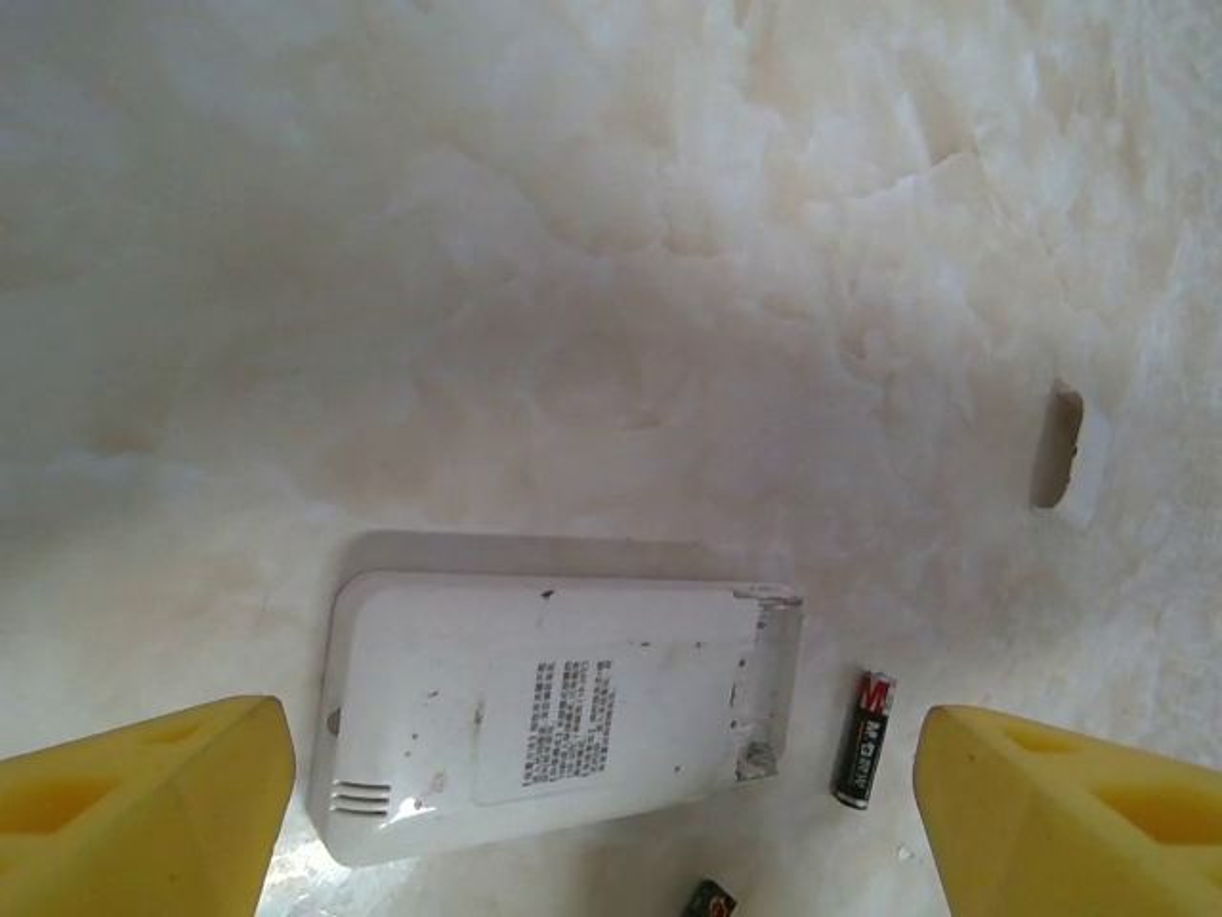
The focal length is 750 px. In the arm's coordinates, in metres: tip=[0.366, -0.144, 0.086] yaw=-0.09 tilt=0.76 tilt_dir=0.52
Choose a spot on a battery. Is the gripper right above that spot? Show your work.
Battery: pixel (875, 692)
Going straight down, the gripper lands at: (420, 642)
Gap right in the image ≈ 0.159 m
Gap up in the image ≈ -0.045 m
Image right, in the arm's axes = (cos(yaw), sin(yaw)) = (cos(-0.09), sin(-0.09)) = (0.996, -0.090)
Image up, in the arm's axes = (-sin(yaw), cos(yaw)) = (0.090, 0.996)
Move = gap right × image right + gap up × image up = 0.159 × (0.996, -0.090) + (-0.045) × (0.090, 0.996) = (0.154, -0.059) m
New position = tip + move = (0.366, -0.144) + (0.154, -0.059) = (0.520, -0.203) m
Length of the move = √(0.154² + (-0.059)²) = 0.165 m
Lined up (within 0.02 m)? 0.165 ≥ 0.02, so no
